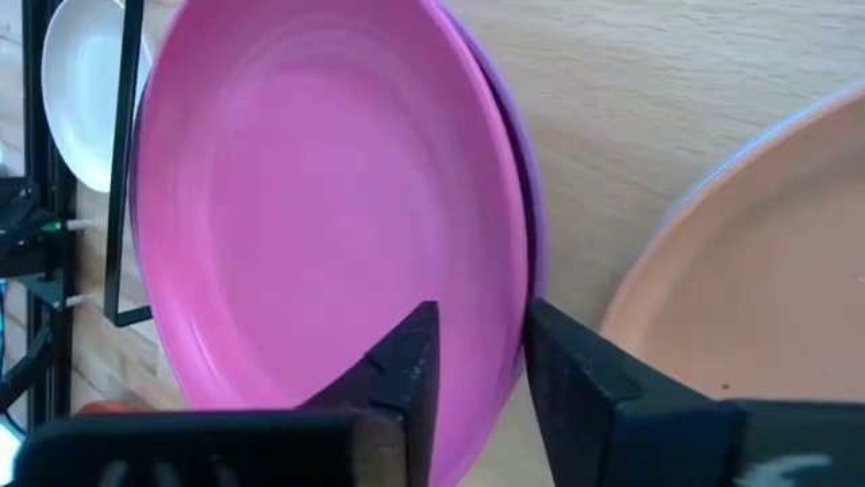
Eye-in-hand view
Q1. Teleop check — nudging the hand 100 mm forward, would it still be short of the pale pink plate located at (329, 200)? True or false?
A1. false

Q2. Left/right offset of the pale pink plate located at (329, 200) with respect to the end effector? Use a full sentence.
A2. I need to move sideways to line up with the pale pink plate located at (329, 200), and the move is 2.1 in to the left.

